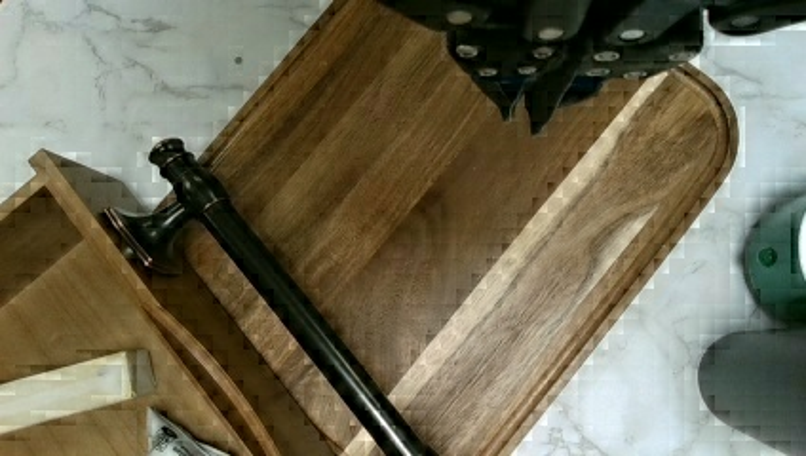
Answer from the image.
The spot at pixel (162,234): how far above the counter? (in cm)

8.8 centimeters

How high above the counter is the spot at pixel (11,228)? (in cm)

10.6 centimeters

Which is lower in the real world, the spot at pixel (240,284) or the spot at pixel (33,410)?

the spot at pixel (240,284)

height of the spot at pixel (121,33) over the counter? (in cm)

0.0 centimeters

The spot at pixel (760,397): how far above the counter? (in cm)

8.5 centimeters

